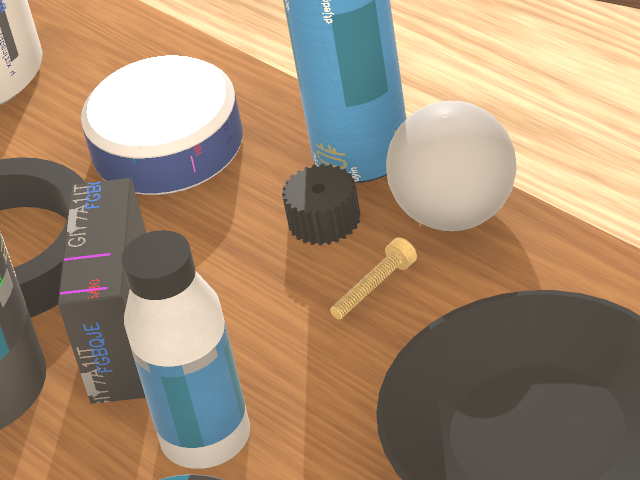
Query: Give me the range from the camera to the gear at [321, 204]. (Unit: millimetres) Roughly is fine. Say it as you would aloud.
Result: nine hundred sixty-six millimetres
Query: Next, the distance between the surface at [536, 263] and the ball at [451, 165]. (Unit: millimetres) Roughly is fine. Say it as you would aloud.
Result: sixty-eight millimetres
Query: Estimate the camera's range to the ball at [451, 165]. (Unit: millimetres) Roughly is fine. Say it as you would aloud.
Result: nine hundred twenty-five millimetres
